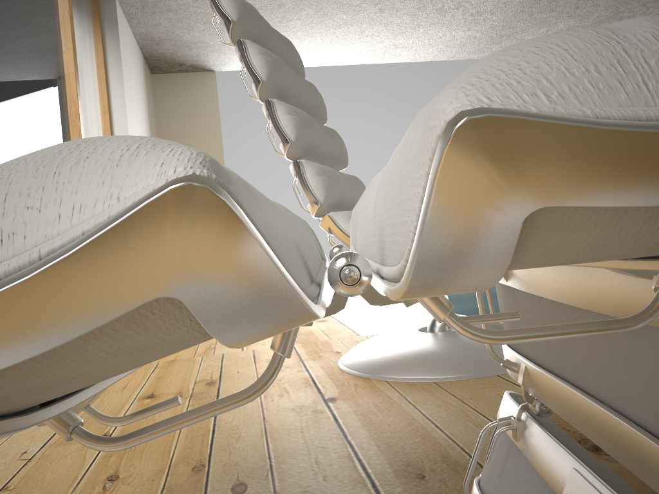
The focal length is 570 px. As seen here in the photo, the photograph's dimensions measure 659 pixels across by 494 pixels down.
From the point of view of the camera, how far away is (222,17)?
1.35m

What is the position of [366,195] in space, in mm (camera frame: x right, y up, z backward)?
(29, 28, -454)

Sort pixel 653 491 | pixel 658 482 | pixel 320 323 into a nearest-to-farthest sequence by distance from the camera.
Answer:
pixel 658 482
pixel 653 491
pixel 320 323

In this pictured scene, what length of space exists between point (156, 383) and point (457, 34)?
19.1 ft

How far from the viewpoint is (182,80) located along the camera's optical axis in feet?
22.1

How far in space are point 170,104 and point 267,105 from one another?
5765 mm

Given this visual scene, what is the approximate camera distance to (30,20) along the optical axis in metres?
2.84

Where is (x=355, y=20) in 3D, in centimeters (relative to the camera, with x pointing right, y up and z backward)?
(26, 207, -563)

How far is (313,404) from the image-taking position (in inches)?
45.4

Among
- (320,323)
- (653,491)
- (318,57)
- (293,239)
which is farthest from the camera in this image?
(318,57)

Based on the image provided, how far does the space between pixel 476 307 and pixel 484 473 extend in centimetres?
169

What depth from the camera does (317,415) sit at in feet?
3.55

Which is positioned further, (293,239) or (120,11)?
(120,11)

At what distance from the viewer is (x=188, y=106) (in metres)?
6.74

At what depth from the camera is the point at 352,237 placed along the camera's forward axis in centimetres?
60

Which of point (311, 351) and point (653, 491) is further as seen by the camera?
point (311, 351)

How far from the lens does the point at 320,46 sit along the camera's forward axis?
6299 mm

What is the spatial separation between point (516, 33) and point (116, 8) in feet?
14.2

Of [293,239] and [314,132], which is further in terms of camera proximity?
[314,132]

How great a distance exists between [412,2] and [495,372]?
479 centimetres

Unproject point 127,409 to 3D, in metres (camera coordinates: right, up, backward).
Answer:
(-0.45, -0.40, -1.26)

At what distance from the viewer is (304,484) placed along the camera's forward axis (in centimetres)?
78

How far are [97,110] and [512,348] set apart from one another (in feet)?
13.8
